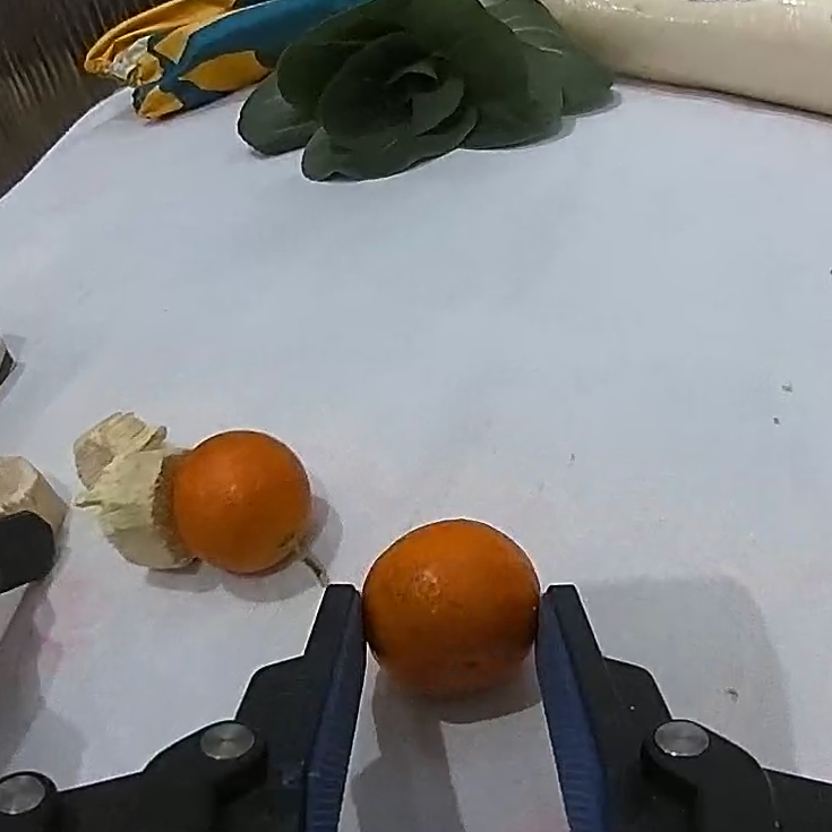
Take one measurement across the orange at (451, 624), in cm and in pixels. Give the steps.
True span ≈ 3.2 cm
Opposite edges: (451, 520), (451, 695)
Span in the image = 695 - 520 = 175 px
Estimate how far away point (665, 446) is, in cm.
16.5
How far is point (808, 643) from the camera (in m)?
0.125
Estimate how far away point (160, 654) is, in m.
0.148
